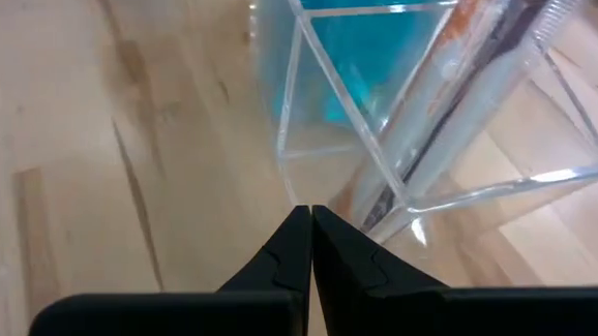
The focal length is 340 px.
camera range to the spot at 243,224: 5.7 inches
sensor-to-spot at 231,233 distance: 5.6 inches
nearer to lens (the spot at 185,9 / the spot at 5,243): the spot at 5,243
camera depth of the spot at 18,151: 5.6 inches
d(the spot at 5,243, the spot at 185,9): 6.0 inches
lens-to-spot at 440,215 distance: 6.2 inches
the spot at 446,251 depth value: 6.0 inches
